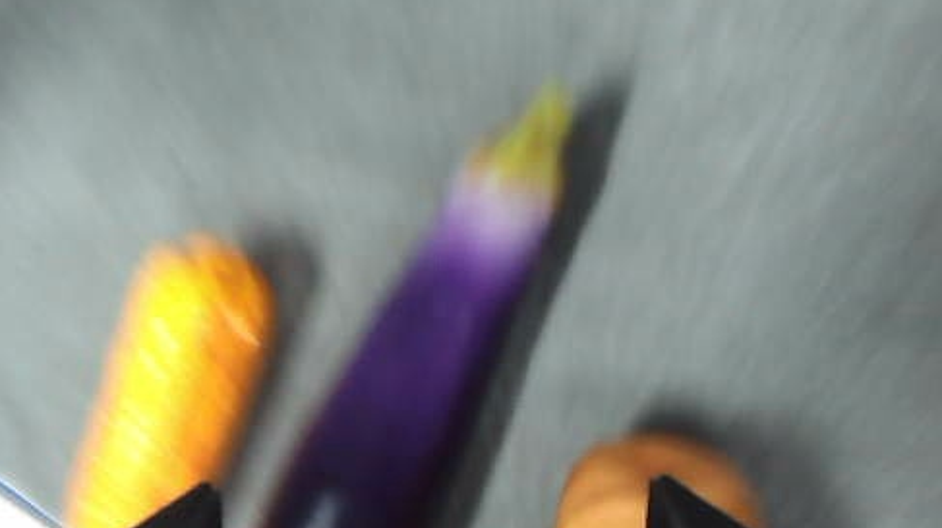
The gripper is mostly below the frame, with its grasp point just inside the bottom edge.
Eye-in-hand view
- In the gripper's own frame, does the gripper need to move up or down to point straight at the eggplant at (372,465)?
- down
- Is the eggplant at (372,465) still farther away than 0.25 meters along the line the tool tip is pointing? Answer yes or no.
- no
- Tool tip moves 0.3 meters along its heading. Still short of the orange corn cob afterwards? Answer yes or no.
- no
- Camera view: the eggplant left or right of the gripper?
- left
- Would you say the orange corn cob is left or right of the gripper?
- left
